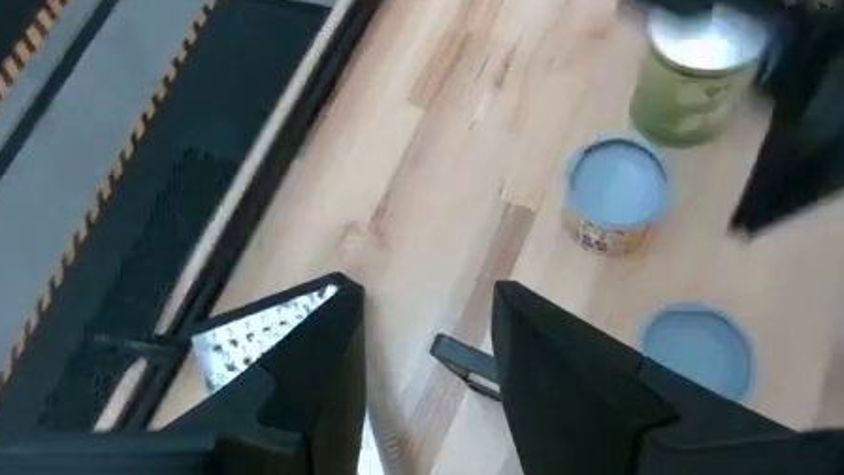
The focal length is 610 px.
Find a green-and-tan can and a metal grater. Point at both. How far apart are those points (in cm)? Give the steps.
Green-and-tan can: at (707, 48), depth ~ 35.9 cm
Metal grater: at (228, 347), depth ~ 44.1 cm
Offset across the image ~ 36.0 cm
Depth offset = 44.1 - 35.9 = 8.2 cm
Total distance = sqrt(offset across the image**2 + depth offset**2) = sqrt(36.0**2 + 8.2**2) = 36.9 cm
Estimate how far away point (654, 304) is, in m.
0.407
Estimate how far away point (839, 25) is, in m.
0.204
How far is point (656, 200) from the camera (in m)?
0.377
